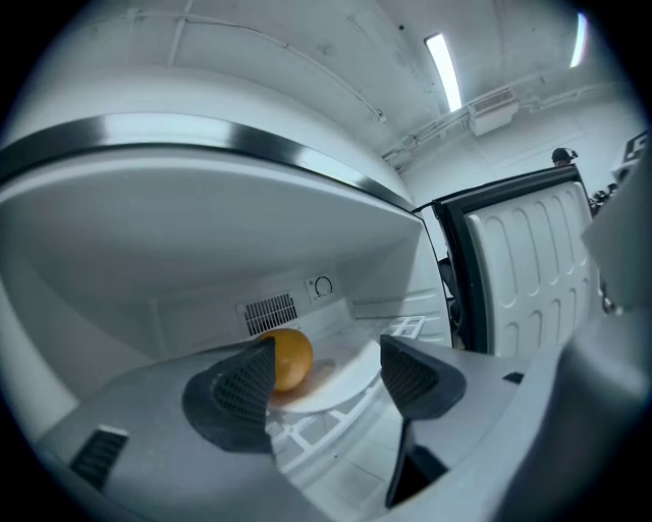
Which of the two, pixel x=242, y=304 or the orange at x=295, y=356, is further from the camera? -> pixel x=242, y=304
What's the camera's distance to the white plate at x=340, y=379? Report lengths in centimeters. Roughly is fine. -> ~13 centimeters
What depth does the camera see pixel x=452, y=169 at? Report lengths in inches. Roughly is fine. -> ~84 inches
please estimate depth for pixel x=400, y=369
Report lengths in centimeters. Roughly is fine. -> ~6 centimeters
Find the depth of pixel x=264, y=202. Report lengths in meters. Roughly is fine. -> ~0.06 meters
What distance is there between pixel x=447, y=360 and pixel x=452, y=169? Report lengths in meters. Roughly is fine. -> ~3.56 meters
